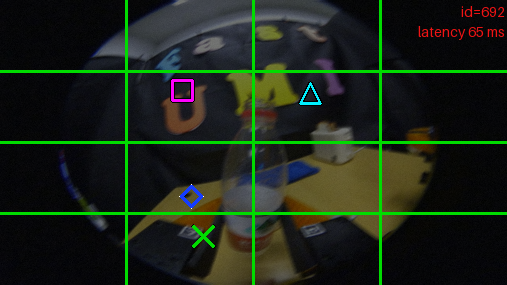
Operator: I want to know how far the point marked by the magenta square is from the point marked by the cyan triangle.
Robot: 74.1 centimetres
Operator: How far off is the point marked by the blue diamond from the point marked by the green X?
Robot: 51.7 centimetres
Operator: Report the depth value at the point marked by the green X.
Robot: 6.1 centimetres
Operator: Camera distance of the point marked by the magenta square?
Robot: 59.6 centimetres
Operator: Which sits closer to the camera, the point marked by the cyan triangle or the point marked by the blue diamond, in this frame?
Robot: the point marked by the blue diamond
